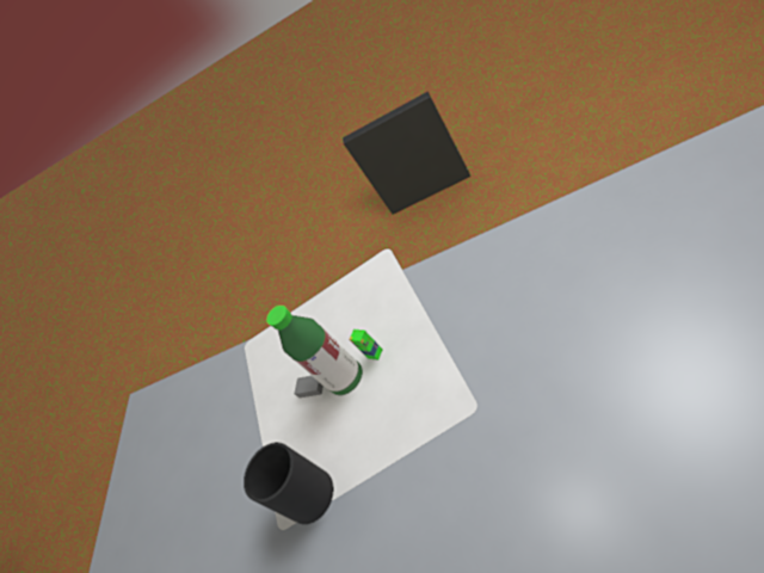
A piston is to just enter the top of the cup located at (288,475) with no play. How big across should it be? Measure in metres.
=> ~0.067 m
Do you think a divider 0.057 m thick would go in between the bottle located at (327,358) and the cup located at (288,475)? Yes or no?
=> Yes
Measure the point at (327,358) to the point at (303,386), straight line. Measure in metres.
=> ~0.111 m
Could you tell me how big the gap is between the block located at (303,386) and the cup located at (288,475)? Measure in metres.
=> ~0.113 m
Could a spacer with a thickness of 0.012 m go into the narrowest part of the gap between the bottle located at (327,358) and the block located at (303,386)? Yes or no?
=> No
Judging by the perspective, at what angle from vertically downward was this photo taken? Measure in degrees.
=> ~48°
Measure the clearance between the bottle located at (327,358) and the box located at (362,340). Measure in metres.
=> ~0.013 m
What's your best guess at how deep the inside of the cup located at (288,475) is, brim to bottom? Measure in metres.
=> ~0.091 m
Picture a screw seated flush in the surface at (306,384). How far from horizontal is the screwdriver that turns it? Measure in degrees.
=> ~89°
